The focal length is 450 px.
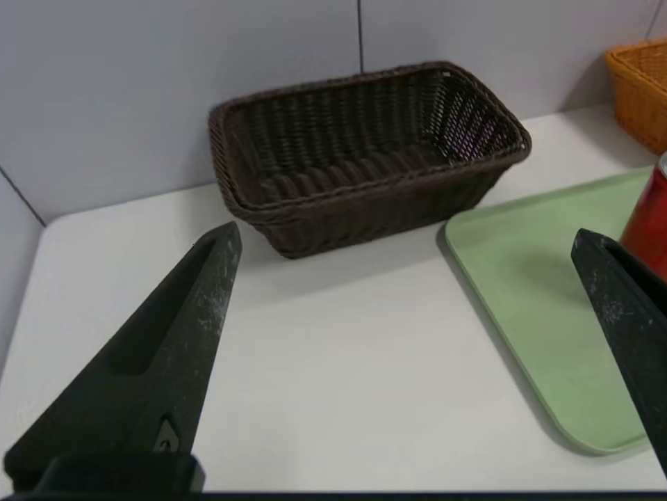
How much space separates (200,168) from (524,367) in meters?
0.427

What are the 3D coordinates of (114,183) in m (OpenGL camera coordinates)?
(-0.256, 0.079, -0.548)

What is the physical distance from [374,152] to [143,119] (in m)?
0.266

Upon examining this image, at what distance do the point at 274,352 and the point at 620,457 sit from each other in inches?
11.17

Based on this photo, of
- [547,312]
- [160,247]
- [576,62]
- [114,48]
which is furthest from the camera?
[576,62]

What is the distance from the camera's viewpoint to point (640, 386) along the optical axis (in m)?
0.089

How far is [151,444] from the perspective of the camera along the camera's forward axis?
0.074 m

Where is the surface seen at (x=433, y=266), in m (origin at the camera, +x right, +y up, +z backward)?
(0.103, -0.017, -0.449)

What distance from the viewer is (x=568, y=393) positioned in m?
0.341

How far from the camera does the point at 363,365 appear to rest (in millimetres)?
382

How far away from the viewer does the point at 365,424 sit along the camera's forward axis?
0.346 meters

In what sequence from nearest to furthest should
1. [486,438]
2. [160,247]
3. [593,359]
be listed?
[486,438] < [593,359] < [160,247]

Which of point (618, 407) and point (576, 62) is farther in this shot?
point (576, 62)

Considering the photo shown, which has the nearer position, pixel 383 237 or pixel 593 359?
pixel 593 359

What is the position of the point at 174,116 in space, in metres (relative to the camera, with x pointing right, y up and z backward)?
(-0.173, 0.147, -0.509)

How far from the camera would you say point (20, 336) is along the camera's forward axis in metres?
0.441

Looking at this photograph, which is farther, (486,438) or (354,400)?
(354,400)

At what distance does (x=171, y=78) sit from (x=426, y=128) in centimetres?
30.0

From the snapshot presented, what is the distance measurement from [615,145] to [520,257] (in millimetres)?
261

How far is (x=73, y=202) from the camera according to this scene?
551mm

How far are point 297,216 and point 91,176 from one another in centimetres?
29.1

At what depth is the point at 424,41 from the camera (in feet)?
1.685

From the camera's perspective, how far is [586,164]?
53.8 centimetres
